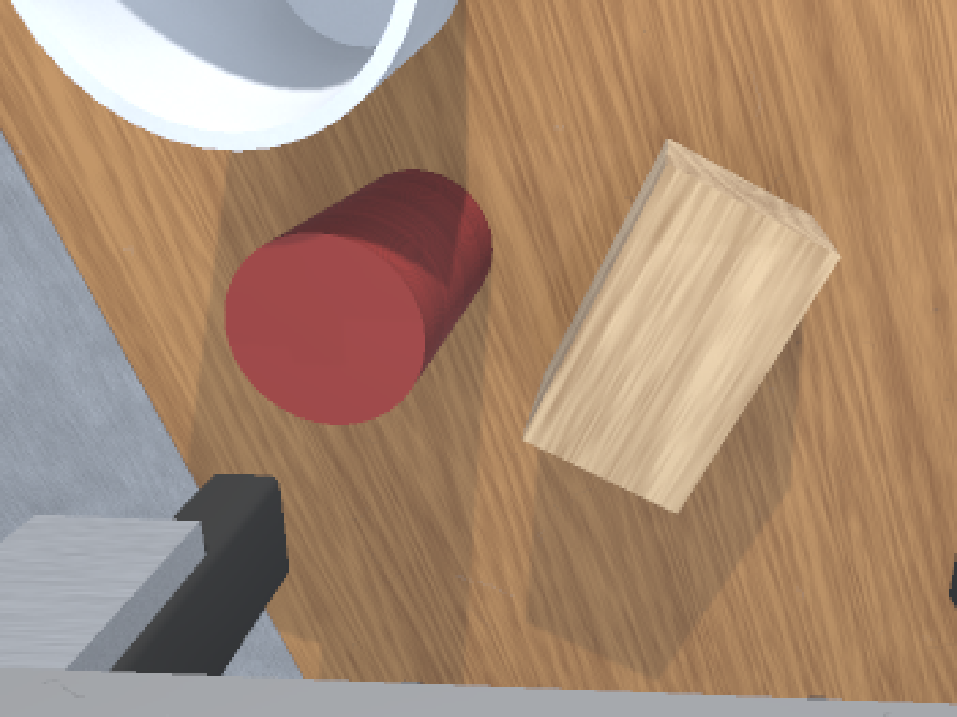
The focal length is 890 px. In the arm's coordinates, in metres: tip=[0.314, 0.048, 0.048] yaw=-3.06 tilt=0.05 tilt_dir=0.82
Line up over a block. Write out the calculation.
Block: at (677, 328)
Where the gripper would land: (636, 360)
Error right in the image ≈ 0.010 m
Error up in the image ≈ 0.008 m
Image right, in the arm's axes = (cos(yaw), sin(yaw)) = (cos(-3.06), sin(-3.06)) = (-0.997, -0.082)
Image up, in the arm's axes = (-sin(yaw), cos(yaw)) = (0.082, -0.997)
Move = error right × image right + error up × image up = 0.010 × (-0.997, -0.082) + 0.008 × (0.082, -0.997) = (-0.009, -0.009) m
Target = tip + move = (0.314, 0.048) + (-0.009, -0.009) = (0.305, 0.039) m
Length of the move = √((-0.009)² + (-0.009)²) = 0.013 m
Already lined up (within 0.02 m)? 0.013 < 0.02, so yes
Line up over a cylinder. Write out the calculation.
Cylinder: at (358, 298)
Where the gripper would land: (636, 360)
Error right in the image ≈ -0.051 m
Error up in the image ≈ 0.022 m
Image right, in the arm's axes = (cos(yaw), sin(yaw)) = (cos(-3.06), sin(-3.06)) = (-0.997, -0.082)
Image up, in the arm's axes = (-sin(yaw), cos(yaw)) = (0.082, -0.997)
Move = error right × image right + error up × image up = -0.051 × (-0.997, -0.082) + 0.022 × (0.082, -0.997) = (0.053, -0.018) m
Target = tip + move = (0.314, 0.048) + (0.053, -0.018) = (0.367, 0.030) m
Length of the move = √(0.053² + (-0.018)²) = 0.056 m
Already lined up (within 0.02 m)? 0.056 ≥ 0.02, so no
